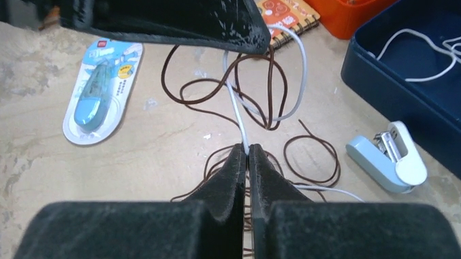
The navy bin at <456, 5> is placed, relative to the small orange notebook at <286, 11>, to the right in this shot.
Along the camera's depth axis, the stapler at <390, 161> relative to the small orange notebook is closer.
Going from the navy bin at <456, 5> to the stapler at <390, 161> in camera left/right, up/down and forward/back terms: 13.2cm to the left, 18.0cm down and 10.1cm back.
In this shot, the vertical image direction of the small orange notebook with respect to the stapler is up.
